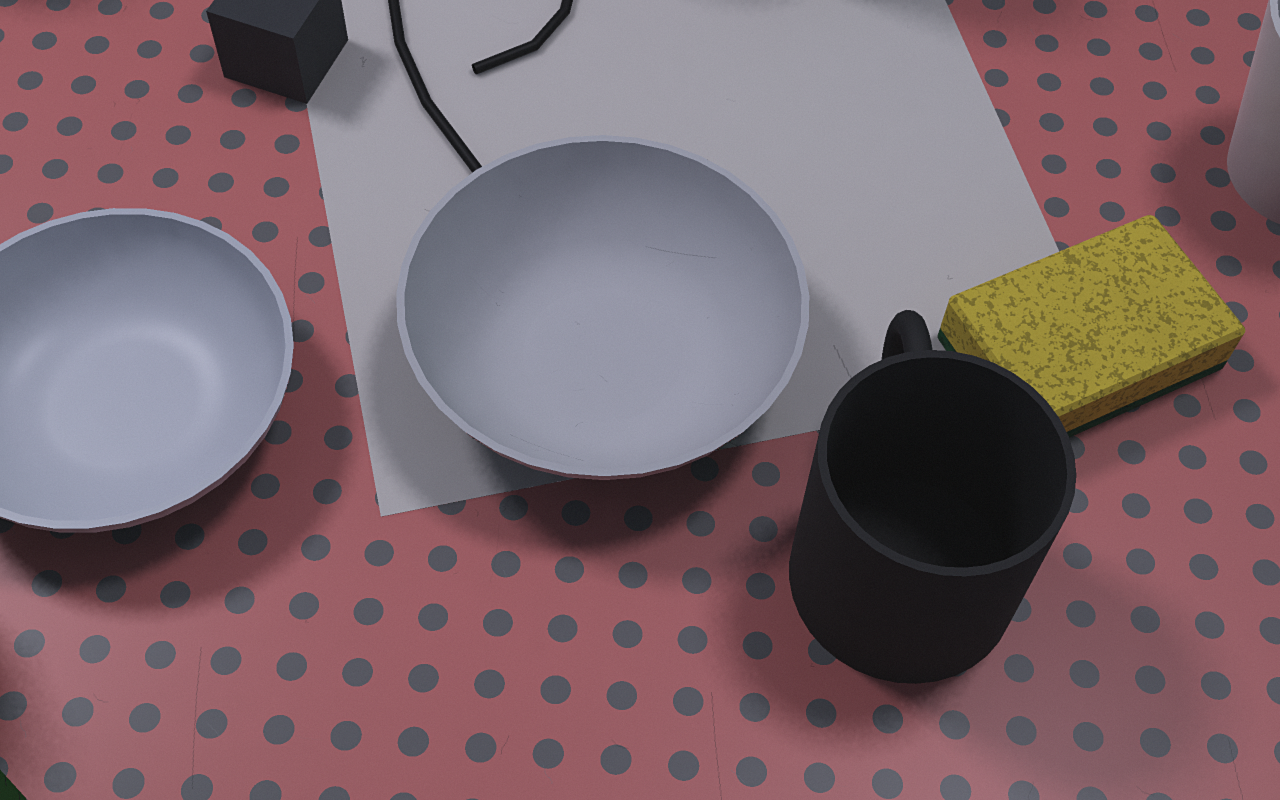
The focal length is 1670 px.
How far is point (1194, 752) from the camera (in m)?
0.59
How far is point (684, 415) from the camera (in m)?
0.65
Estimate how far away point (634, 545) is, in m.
0.63
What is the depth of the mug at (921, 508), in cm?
60.5
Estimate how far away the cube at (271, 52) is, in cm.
72.5
